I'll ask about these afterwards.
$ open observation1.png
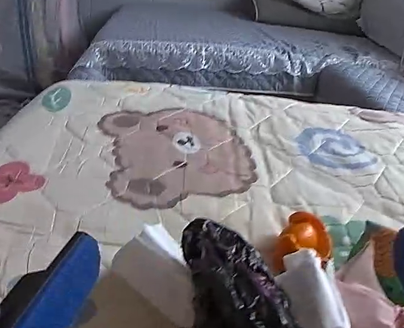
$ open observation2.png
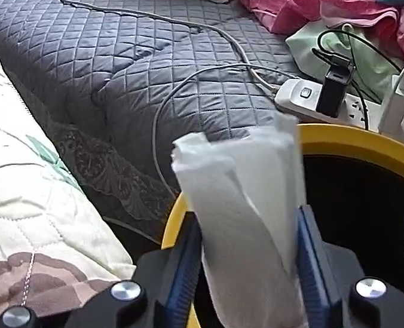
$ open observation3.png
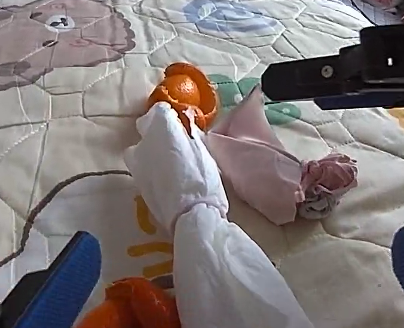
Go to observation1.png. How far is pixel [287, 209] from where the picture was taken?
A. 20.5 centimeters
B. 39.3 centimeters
B

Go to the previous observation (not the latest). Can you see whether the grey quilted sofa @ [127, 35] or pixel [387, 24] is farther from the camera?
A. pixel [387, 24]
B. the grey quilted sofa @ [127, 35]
B

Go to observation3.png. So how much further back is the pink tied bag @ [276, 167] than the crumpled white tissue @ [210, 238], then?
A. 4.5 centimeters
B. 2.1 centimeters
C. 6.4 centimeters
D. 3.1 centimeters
C

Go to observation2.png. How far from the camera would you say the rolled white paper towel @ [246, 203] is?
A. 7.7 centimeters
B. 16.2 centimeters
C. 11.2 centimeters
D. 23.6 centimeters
C

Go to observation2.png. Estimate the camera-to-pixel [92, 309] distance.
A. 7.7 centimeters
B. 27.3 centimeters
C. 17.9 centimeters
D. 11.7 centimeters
A

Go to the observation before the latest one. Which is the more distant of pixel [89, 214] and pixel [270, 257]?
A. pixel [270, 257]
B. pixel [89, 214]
B

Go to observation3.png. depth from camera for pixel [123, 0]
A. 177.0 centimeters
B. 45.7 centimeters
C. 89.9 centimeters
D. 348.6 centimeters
B

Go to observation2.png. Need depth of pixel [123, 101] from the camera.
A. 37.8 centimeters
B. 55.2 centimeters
B

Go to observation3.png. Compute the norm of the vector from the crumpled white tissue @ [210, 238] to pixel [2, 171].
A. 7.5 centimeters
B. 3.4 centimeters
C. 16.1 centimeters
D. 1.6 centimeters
C

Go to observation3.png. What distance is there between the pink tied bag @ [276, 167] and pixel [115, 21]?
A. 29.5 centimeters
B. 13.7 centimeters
A

